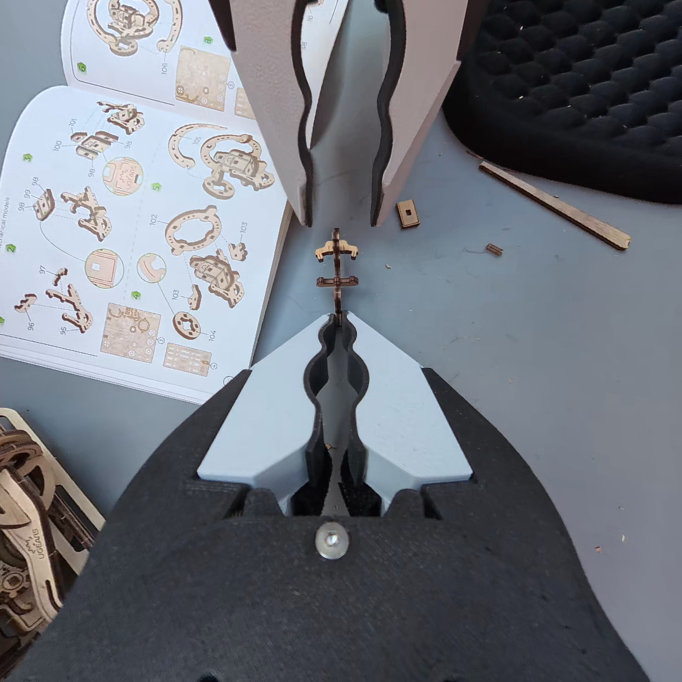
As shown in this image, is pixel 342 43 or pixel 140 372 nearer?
pixel 140 372

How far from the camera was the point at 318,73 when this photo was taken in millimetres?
159

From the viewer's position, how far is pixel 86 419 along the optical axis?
0.489ft

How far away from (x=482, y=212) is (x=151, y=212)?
0.590 feet

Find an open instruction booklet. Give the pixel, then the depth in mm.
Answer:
(111, 221), 145 mm

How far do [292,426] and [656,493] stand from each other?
20.9 centimetres

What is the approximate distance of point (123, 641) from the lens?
4.0 cm

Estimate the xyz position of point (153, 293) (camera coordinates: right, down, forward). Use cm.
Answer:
(-9.7, -2.4, 14.8)

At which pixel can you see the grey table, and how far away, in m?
[517, 350], 0.160 m

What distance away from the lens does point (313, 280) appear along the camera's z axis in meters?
0.160

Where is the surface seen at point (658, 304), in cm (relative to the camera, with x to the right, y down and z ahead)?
(18.2, -2.1, 16.4)

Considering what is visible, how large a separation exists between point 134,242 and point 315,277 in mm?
93

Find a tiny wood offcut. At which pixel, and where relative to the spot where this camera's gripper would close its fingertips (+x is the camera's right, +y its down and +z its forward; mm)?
(493, 249), offset (87, -37, 10)

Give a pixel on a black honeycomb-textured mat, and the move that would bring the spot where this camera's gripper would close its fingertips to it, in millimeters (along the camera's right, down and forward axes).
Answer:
(572,92), offset (126, -120, 2)

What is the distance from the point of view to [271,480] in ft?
0.216

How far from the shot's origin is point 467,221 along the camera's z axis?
6.51 inches

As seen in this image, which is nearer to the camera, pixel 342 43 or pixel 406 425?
pixel 406 425

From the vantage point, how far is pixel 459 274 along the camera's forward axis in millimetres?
163

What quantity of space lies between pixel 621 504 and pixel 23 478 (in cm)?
28.2

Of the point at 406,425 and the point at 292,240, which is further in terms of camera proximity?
the point at 292,240

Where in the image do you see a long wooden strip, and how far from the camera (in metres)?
[553,205], 0.164 metres

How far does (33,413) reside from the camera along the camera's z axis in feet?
0.487
